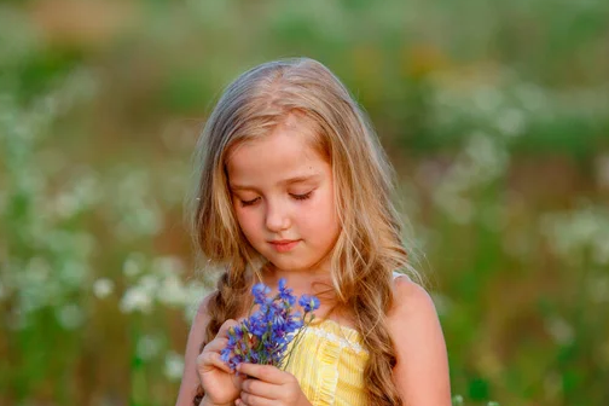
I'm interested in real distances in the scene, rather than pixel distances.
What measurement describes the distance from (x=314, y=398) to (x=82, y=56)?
402 inches

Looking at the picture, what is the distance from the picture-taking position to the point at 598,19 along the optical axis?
41.6 feet

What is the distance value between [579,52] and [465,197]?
19.2 ft

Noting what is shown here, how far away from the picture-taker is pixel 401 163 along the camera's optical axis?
825 cm

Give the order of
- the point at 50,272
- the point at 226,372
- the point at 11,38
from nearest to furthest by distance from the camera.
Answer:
the point at 226,372 → the point at 50,272 → the point at 11,38

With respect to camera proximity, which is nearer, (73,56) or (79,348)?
(79,348)

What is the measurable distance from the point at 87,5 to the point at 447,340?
37.6 feet

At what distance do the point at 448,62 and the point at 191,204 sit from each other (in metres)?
9.05

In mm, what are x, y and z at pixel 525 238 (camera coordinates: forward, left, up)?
(6067, -1212, -196)

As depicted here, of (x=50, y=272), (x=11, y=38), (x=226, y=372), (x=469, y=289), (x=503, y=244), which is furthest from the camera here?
(x=11, y=38)

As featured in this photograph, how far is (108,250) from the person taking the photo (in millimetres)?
5647

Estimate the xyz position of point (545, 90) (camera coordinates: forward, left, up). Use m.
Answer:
(10.33, -2.25, 1.06)

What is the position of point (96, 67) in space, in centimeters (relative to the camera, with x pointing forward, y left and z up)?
(1165, 221, 144)

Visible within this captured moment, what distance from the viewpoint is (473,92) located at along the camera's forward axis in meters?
8.51

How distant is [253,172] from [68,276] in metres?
1.74

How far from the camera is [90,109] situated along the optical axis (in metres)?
9.99

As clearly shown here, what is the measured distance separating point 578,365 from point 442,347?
243 centimetres

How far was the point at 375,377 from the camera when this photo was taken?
224cm

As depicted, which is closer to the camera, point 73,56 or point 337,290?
point 337,290

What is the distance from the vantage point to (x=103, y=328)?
4.79 m

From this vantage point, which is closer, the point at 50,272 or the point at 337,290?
the point at 337,290

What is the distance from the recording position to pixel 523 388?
157 inches

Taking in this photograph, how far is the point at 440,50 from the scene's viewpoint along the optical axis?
1156 cm
